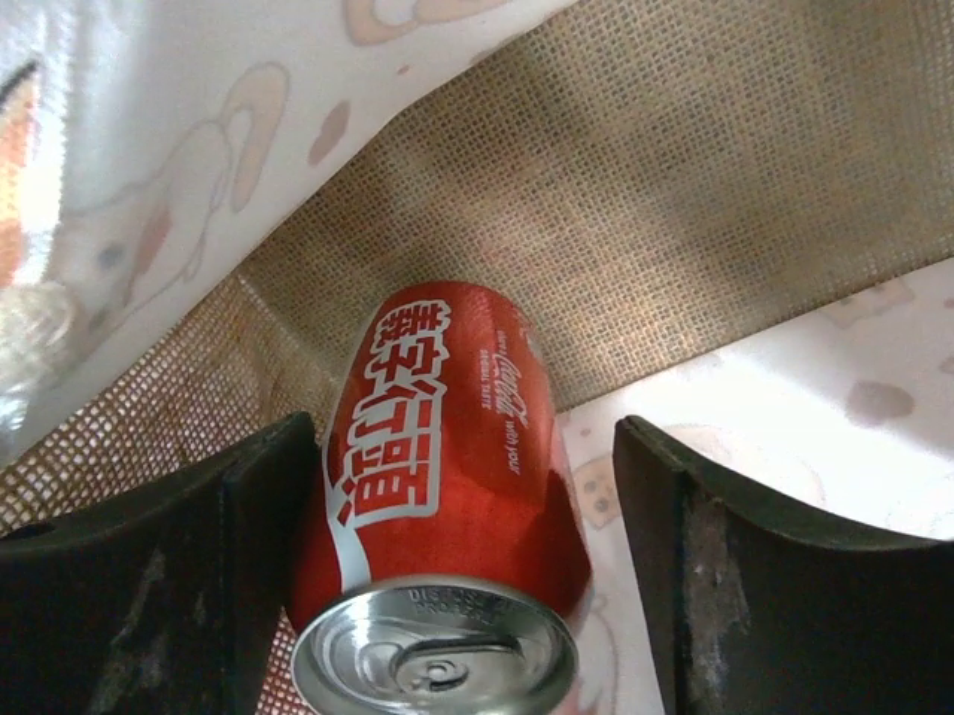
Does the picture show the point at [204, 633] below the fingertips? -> yes
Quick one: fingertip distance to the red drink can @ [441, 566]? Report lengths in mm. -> 54 mm
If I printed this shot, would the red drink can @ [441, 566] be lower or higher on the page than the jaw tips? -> lower
